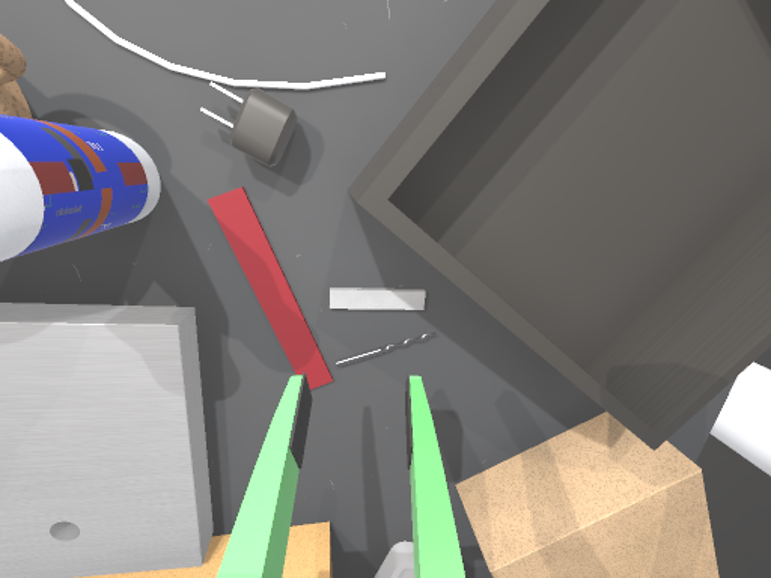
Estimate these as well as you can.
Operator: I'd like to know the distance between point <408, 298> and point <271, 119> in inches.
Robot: 5.1
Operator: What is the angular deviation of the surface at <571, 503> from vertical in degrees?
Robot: 0
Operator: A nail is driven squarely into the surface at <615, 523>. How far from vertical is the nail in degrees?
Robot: 0
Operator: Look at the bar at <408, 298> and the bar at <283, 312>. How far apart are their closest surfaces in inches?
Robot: 0.7
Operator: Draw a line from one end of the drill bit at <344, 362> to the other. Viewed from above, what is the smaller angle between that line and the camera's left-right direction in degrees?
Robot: 14
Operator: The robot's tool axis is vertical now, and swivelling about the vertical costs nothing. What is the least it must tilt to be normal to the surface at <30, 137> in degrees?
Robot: 90
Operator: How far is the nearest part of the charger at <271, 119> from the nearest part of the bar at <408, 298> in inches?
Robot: 3.1
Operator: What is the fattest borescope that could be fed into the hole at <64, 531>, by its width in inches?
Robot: 0.7
